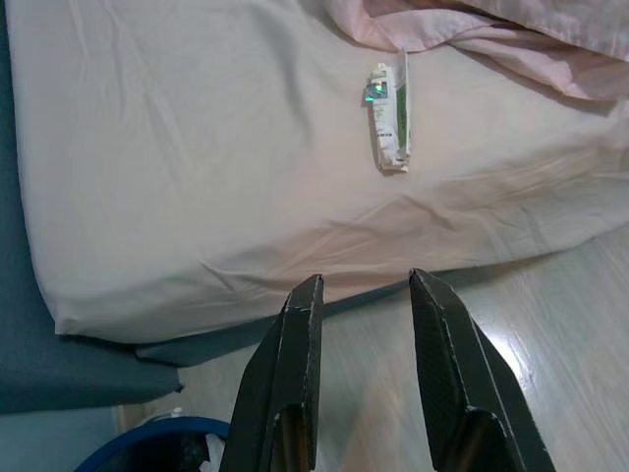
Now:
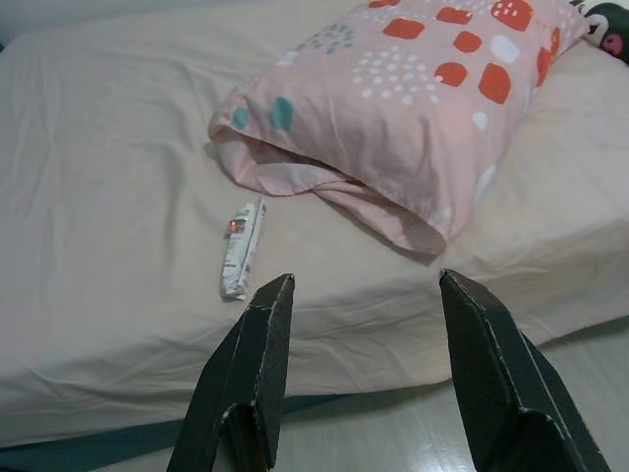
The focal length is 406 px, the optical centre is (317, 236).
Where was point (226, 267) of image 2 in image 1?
[381, 137]
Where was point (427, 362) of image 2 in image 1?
[564, 228]
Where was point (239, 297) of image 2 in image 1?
[403, 168]
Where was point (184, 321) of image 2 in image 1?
[348, 200]
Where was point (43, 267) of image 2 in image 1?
[169, 159]
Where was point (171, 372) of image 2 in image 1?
[334, 254]
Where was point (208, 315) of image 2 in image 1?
[373, 191]
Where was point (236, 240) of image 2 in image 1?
[382, 106]
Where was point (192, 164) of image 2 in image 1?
[294, 25]
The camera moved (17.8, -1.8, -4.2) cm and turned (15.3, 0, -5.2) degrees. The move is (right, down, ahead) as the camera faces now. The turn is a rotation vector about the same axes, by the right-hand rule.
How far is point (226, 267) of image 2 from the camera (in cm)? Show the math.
Same point in image 1: (381, 137)
Lens distortion: small
Corrected for the turn = (381, 137) rotated by (-15.3, 0, 5.2) degrees = (383, 253)
Shift in x = 383 - 226 = 157 px
Pixels from centre = 383 - 317 = 66 px
Depth = (focal length * move right - pixels from centre * move ahead) / shift = (406 * 17.8 - 66 * (-4.2)) / 157 = (7226.8 - (-277.2)) / 157 = 7504 / 157 = 47.8 cm
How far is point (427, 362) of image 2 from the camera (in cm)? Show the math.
Same point in image 1: (564, 228)
Lens distortion: small
Corrected for the turn = (564, 228) rotated by (-15.3, 0, 5.2) degrees = (568, 362)
Shift in x = 568 - 427 = 141 px
Pixels from centre = 568 - 317 = 251 px
Depth = (focal length * move right - pixels from centre * move ahead) / shift = (406 * 17.8 - 251 * (-4.2)) / 141 = (7226.8 - (-1054.2)) / 141 = 8281 / 141 = 58.7 cm
